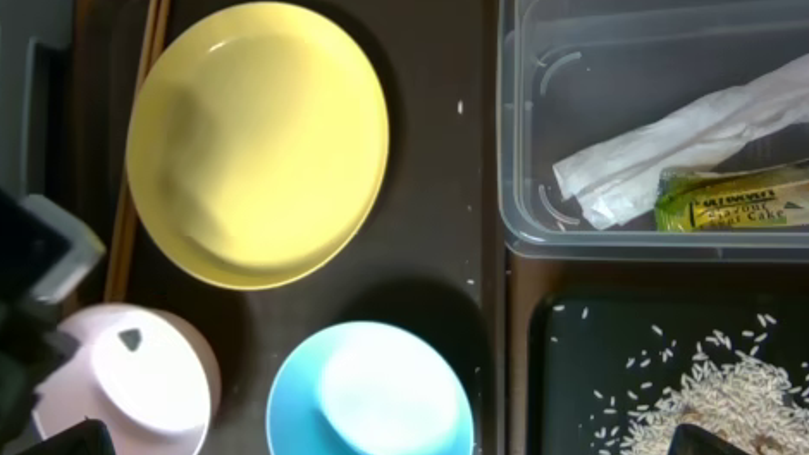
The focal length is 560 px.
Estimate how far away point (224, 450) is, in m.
0.384
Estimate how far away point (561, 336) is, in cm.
32.9
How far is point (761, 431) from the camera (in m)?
0.300
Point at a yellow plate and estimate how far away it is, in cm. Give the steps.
Pixel: (259, 116)
Edge pixels: (232, 286), (283, 5)
Apparent size = √((283 − 232)² + (286 − 5)²) = 286 px
Actual size ≈ 18.9 cm
Distance = focal length × actual size ÷ apparent size = 560 × 18.9 ÷ 286 = 37.0 cm
